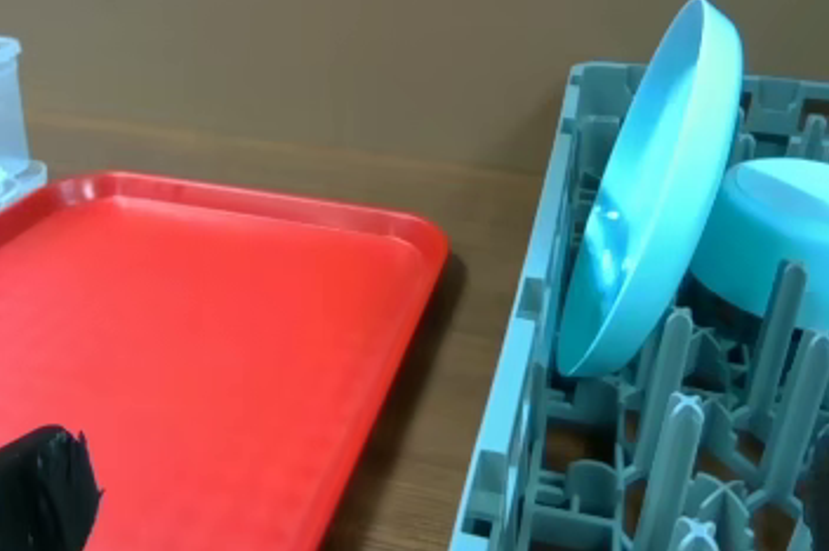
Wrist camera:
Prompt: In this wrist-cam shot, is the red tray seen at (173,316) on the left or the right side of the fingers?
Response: left

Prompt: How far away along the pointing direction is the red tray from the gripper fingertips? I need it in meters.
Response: 0.29

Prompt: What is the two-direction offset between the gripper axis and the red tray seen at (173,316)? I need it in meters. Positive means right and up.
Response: (-0.16, -0.18)

